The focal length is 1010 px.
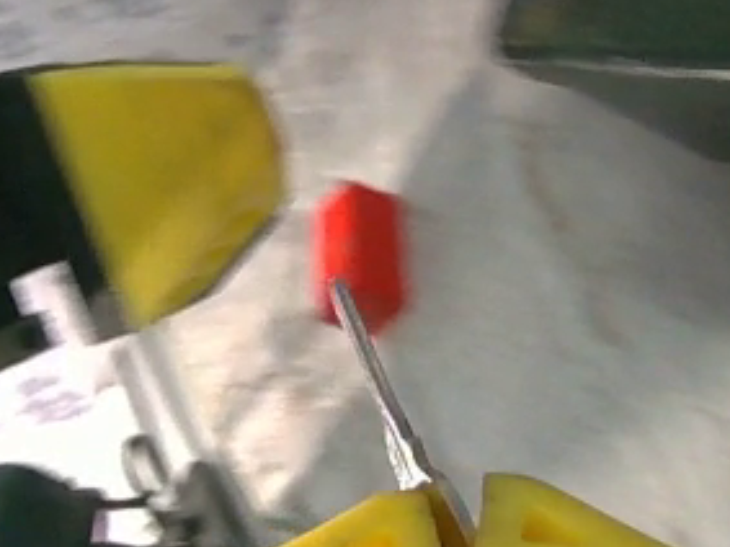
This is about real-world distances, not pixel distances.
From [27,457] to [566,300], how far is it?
53.4 centimetres

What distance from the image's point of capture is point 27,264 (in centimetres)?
22.3

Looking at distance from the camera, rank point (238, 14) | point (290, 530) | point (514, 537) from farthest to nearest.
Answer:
1. point (238, 14)
2. point (290, 530)
3. point (514, 537)

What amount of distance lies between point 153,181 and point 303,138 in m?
0.399

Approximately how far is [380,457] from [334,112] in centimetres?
22.0

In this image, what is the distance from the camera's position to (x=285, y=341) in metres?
0.530

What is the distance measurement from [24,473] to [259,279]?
0.616 ft

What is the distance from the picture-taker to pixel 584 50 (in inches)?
9.28

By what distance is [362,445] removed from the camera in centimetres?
43.7

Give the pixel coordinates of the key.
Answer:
(385, 406)

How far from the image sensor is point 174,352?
66.1cm

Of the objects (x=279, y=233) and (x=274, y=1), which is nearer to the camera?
(x=279, y=233)

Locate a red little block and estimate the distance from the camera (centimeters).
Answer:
(354,251), 43.3 centimeters

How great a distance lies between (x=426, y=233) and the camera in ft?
1.448

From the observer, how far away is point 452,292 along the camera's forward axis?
16.18 inches

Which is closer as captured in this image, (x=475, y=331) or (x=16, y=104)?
(x=16, y=104)

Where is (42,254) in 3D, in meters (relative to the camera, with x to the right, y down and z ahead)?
(-0.068, -0.005, 0.221)

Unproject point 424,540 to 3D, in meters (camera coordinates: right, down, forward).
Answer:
(0.005, 0.021, 0.082)

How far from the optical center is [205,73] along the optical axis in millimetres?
195
